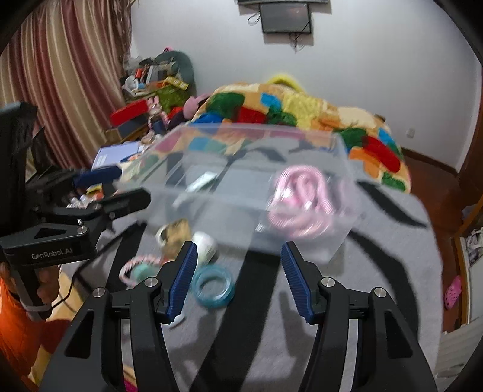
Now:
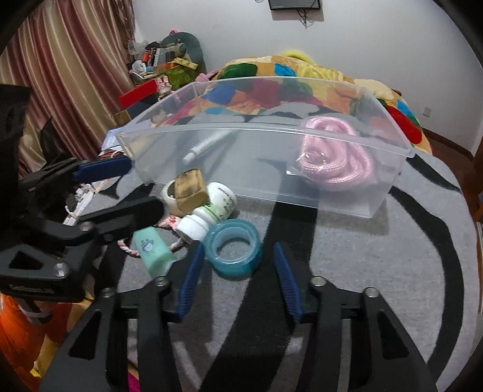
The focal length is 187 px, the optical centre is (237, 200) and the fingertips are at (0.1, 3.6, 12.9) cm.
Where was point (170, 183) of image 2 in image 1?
[162, 229]
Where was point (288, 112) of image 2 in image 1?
[270, 147]
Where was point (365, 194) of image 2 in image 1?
[324, 241]
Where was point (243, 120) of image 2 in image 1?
[226, 163]
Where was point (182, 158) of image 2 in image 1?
[171, 204]
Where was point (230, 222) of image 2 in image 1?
[210, 266]
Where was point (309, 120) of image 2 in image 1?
[284, 171]
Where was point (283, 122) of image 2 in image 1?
[261, 166]
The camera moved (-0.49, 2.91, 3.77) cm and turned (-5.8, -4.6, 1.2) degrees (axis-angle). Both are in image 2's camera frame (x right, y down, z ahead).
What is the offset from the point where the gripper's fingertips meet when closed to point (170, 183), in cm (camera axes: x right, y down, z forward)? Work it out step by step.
Match in image 1: (162, 229)
Lens distortion: too large to triangulate
Depth ≈ 16.5 cm
Right of the camera ≈ -6.2 cm
Down from the camera ≈ -1.6 cm
Offset = (right, down, depth) − fingertips = (-6.2, -1.6, 16.5) − (0.1, 3.6, 12.9) = (-6.3, -5.2, 3.6) cm
Would closing now pinch that exact spot? no
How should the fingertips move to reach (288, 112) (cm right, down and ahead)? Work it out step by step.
Match in image 1: (270, 147)
Lens distortion: too large to triangulate
Depth ≈ 23.8 cm
Right of the camera ≈ 7.3 cm
Down from the camera ≈ -12.6 cm
Offset = (right, down, depth) − fingertips = (7.3, -12.6, 23.8) − (0.1, 3.6, 12.9) = (7.2, -16.2, 10.9) cm
Would closing now pinch that exact spot? no
